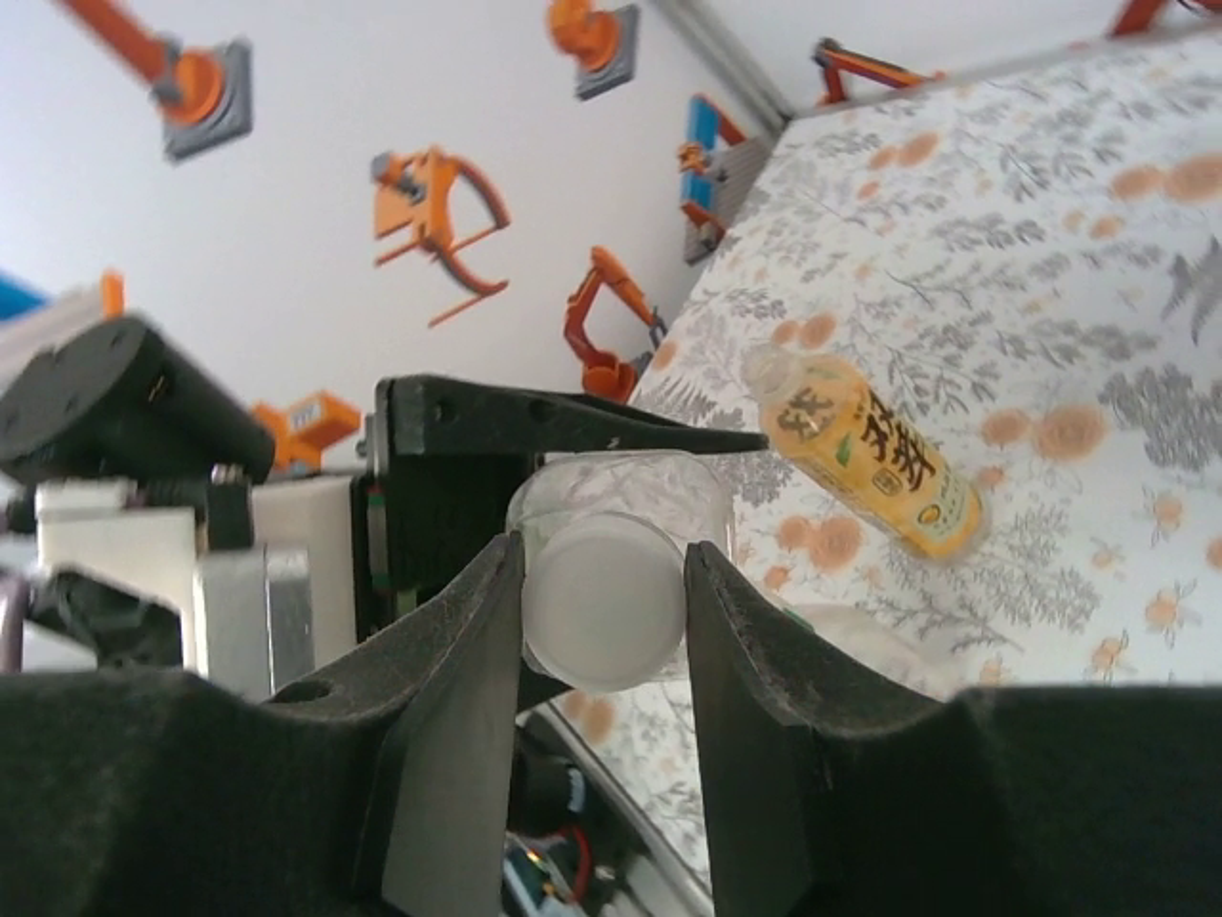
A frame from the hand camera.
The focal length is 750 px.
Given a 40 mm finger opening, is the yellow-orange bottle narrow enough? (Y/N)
N.
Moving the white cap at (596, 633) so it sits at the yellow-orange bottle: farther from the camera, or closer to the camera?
farther
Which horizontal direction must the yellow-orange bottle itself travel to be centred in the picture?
left
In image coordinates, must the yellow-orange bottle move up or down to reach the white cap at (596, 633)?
down
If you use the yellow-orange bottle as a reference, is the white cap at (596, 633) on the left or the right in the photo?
left
